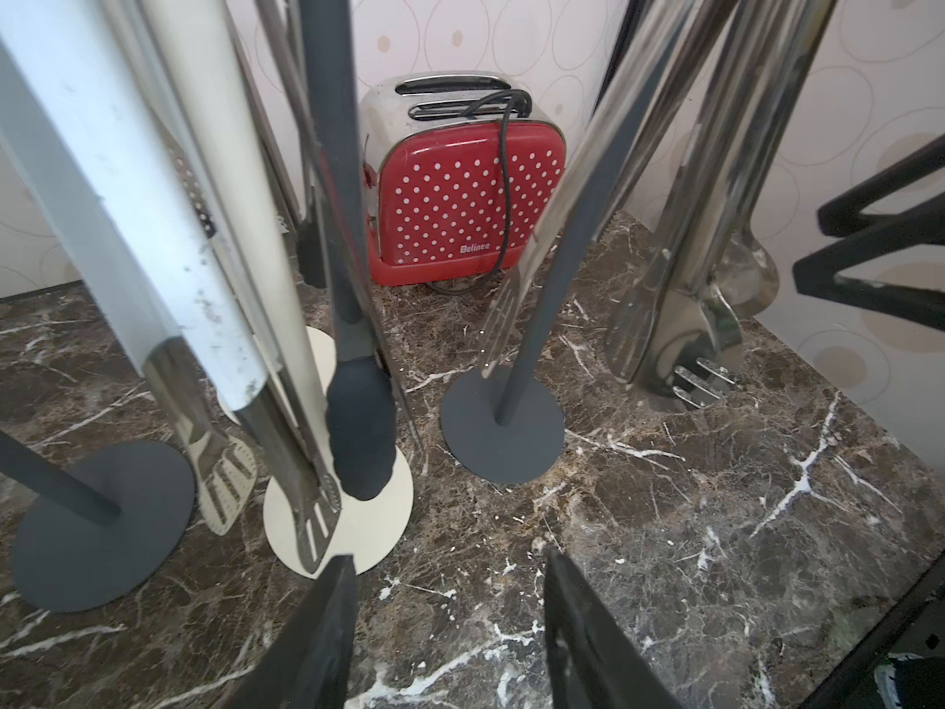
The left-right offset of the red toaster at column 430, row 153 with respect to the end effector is 18 millimetres to the left.
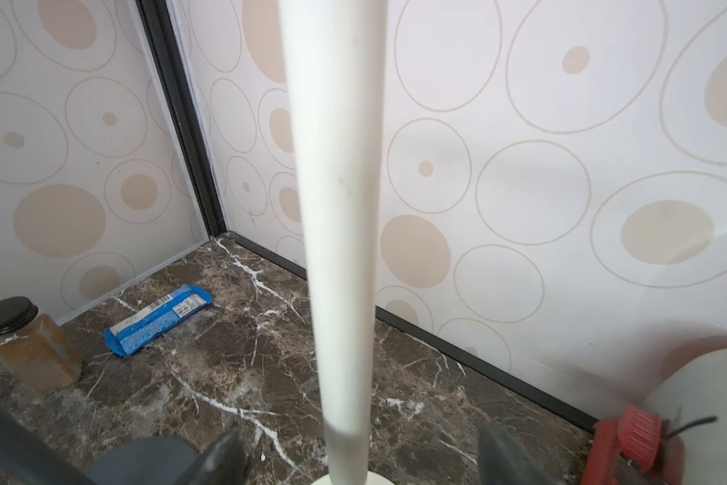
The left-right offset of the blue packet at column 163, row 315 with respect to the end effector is 281 millimetres to the left.
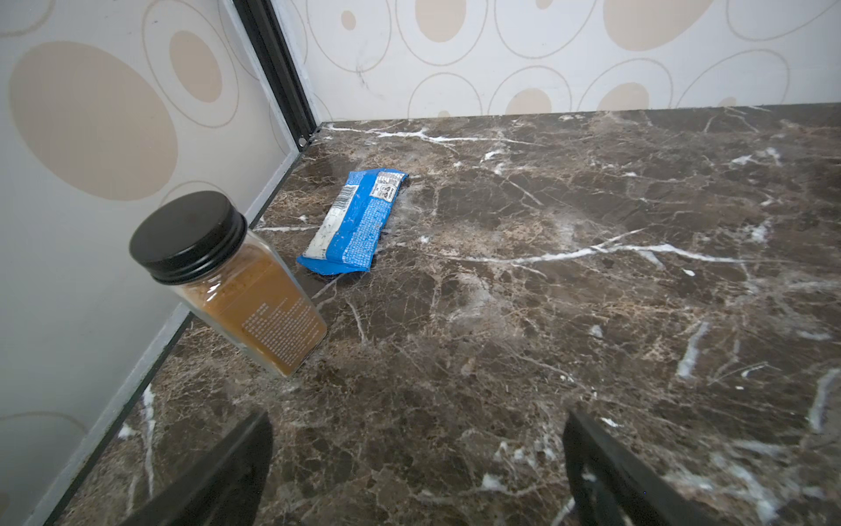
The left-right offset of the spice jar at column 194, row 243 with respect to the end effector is 90 millimetres to the left.
